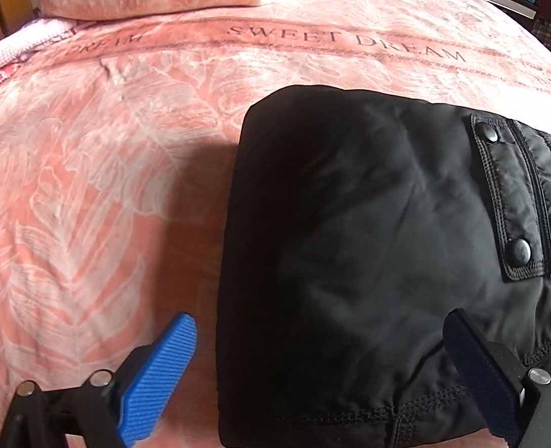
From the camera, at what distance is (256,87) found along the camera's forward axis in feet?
1.148

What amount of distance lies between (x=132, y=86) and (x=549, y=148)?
48.5 centimetres

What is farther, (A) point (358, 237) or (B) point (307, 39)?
(B) point (307, 39)

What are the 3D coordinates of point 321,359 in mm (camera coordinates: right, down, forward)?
(19, 61, 130)

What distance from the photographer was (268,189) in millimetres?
191

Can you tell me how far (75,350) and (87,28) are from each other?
2.457ft

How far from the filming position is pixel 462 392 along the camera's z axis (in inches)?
4.41

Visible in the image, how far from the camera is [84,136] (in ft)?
1.057

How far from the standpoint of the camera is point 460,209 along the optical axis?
15.5 cm

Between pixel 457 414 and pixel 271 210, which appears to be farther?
pixel 271 210

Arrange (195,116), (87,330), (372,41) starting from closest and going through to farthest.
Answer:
(87,330) < (195,116) < (372,41)

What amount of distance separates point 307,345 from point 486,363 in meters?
0.082

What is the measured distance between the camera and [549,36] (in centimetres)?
114.4

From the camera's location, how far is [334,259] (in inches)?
5.96

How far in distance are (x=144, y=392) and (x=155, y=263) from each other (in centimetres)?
17.2

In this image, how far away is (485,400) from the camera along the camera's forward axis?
0.064 meters

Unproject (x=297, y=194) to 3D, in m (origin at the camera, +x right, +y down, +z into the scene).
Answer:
(0.013, -0.016, 0.176)

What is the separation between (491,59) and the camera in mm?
429

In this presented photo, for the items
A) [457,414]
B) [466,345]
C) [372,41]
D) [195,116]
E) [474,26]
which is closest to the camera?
[466,345]

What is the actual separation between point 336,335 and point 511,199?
14.0 cm

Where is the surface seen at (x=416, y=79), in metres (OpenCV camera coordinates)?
(0.192, -0.205, 0.367)

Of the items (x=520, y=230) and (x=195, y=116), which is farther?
(x=195, y=116)

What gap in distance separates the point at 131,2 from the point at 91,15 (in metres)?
0.136
